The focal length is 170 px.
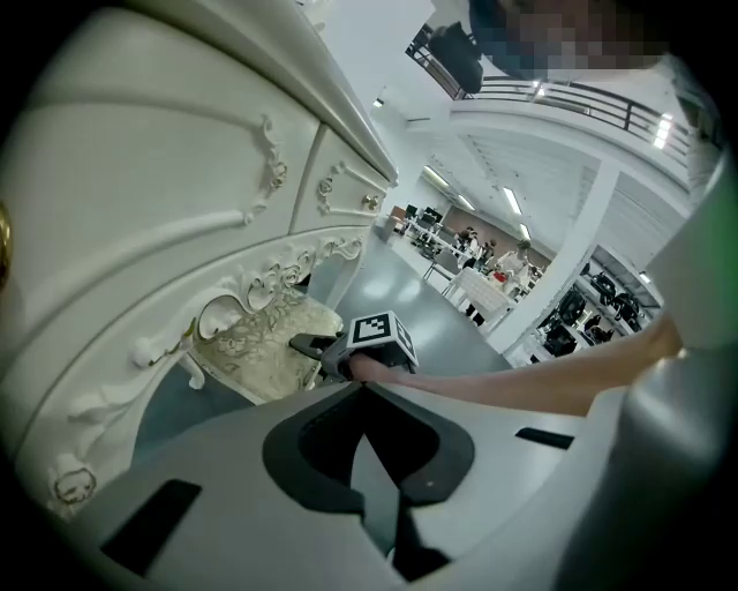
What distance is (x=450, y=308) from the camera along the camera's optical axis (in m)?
2.051

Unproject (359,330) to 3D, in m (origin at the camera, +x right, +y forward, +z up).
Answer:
(-0.011, 0.240, -0.052)

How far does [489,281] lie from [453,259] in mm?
667

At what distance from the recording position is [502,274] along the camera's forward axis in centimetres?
211.7

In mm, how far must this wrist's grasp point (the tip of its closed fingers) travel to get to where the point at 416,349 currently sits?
1096

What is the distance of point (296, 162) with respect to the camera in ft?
0.390

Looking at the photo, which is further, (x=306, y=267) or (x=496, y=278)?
(x=496, y=278)

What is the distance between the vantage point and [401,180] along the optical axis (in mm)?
3794

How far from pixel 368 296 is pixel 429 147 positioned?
443.2 cm

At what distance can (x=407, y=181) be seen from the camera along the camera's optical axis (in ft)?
12.764

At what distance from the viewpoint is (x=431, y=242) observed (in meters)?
5.393

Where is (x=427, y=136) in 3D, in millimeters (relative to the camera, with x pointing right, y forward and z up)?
(1434, 3189, 3750)

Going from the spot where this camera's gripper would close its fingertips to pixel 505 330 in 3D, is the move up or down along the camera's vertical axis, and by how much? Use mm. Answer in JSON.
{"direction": "down", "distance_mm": 333}

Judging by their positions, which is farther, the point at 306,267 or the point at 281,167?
the point at 306,267

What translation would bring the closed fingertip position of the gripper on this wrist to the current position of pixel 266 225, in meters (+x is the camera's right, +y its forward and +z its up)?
(-0.092, 0.019, 0.111)

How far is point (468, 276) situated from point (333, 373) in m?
2.584

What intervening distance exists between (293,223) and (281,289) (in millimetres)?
76

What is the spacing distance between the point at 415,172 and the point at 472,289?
3383 mm

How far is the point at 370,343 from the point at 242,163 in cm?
21.0

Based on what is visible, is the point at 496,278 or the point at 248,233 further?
the point at 496,278

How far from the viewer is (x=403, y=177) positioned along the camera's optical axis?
3.754 m

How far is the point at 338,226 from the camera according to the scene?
286 millimetres

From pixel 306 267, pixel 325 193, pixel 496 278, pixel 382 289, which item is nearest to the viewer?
pixel 325 193

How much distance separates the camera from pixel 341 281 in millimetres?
678

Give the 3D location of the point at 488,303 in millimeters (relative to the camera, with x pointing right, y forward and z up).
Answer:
(1616, 2045, -125)

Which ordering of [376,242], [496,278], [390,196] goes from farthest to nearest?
1. [390,196]
2. [376,242]
3. [496,278]

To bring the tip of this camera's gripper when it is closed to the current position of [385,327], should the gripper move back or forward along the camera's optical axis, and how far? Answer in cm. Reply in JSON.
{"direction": "forward", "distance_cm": 12.1}
